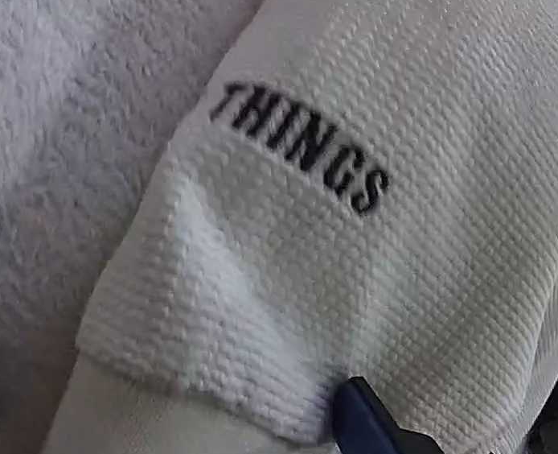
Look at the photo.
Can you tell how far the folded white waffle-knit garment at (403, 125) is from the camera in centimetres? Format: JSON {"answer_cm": 11.5}
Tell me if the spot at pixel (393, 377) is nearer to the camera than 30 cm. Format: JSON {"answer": true}
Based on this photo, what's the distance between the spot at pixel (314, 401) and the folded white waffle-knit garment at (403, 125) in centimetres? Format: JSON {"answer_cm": 6.9}
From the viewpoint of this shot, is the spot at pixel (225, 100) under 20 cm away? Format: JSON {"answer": true}
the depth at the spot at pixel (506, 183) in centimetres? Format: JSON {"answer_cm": 12.4}
